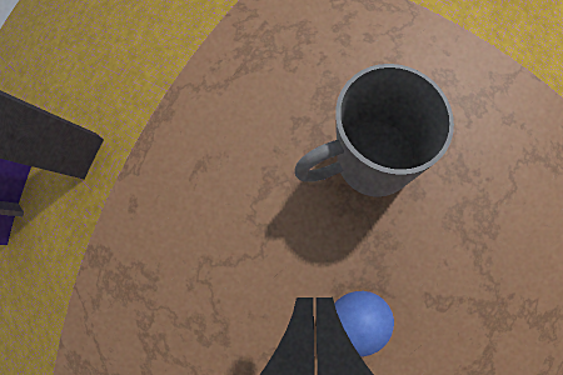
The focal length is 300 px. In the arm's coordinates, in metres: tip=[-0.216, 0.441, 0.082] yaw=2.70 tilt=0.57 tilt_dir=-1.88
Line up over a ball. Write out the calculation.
Ball: at (365, 320)
Spot straight below the gripper: (327, 269)
Gap right in the image ≈ 0.030 m
Gap up in the image ≈ -0.033 m
Image right, in the arm's axes = (cos(yaw), sin(yaw)) = (cos(2.70), sin(2.70)) = (-0.904, 0.427)
Image up, in the arm's axes = (-sin(yaw), cos(yaw)) = (-0.427, -0.904)
Move = gap right * image right + gap up * image up = 0.030 * (-0.904, 0.427) + (-0.033) * (-0.427, -0.904) = (-0.013, 0.043) m
New position = tip + move = (-0.216, 0.441) + (-0.013, 0.043) = (-0.229, 0.484) m
Distance to move = sqrt((-0.013)^2 + 0.043^2) = 0.045 m
Lined up already (within 0.02 m)? 0.045 >= 0.02, so no
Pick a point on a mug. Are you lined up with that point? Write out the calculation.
Mug: at (384, 131)
Spot straight below the gripper: (327, 269)
Gap right in the image ≈ 0.058 m
Gap up in the image ≈ 0.128 m
Image right, in the arm's axes = (cos(yaw), sin(yaw)) = (cos(2.70), sin(2.70)) = (-0.904, 0.427)
Image up, in the arm's axes = (-sin(yaw), cos(yaw)) = (-0.427, -0.904)
Move = gap right * image right + gap up * image up = 0.058 * (-0.904, 0.427) + 0.128 * (-0.427, -0.904) = (-0.107, -0.091) m
New position = tip + move = (-0.216, 0.441) + (-0.107, -0.091) = (-0.323, 0.350) m
Distance to move = sqrt((-0.107)^2 + (-0.091)^2) = 0.140 m
Lined up (within 0.02 m)? 0.140 >= 0.02, so no
